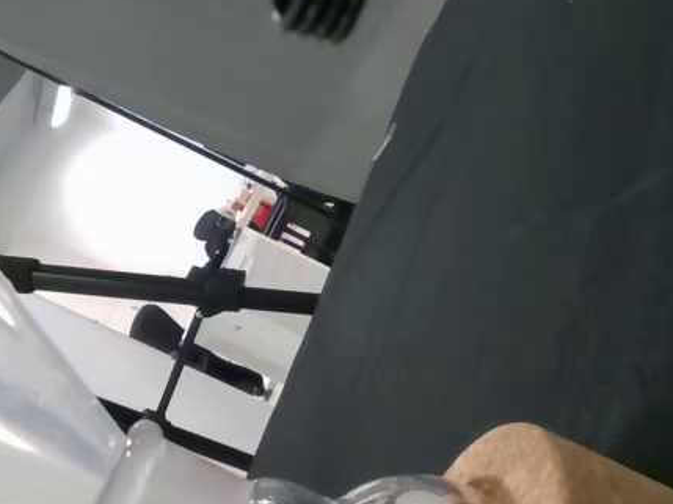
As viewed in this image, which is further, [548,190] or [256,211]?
[256,211]

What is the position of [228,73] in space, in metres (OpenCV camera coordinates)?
(-0.228, -0.378, 2.005)

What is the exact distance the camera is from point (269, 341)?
2773mm

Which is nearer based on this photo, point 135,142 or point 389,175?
point 389,175

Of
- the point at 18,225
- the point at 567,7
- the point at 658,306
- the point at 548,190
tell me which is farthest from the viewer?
the point at 18,225

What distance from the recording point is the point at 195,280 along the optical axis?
786mm

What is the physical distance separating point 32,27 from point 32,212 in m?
3.77

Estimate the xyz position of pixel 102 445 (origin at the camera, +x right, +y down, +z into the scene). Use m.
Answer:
(-0.037, 0.031, 0.155)

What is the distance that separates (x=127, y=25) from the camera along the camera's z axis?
6.432 ft

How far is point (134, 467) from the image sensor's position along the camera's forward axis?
154 millimetres

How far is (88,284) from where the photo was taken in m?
0.79

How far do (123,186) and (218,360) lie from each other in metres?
2.79

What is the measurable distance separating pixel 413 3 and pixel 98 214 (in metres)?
4.24

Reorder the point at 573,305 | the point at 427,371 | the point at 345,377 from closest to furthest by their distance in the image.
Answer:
1. the point at 573,305
2. the point at 427,371
3. the point at 345,377

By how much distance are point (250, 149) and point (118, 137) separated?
12.292ft

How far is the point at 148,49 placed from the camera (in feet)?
6.57

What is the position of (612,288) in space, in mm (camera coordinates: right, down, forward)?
(70, 9, 243)

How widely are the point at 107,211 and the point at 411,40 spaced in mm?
4161

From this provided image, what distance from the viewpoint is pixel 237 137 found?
7.102 feet

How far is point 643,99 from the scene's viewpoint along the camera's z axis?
28.2 cm

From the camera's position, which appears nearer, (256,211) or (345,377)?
(345,377)

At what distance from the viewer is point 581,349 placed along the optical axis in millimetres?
243

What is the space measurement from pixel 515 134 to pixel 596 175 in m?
0.12
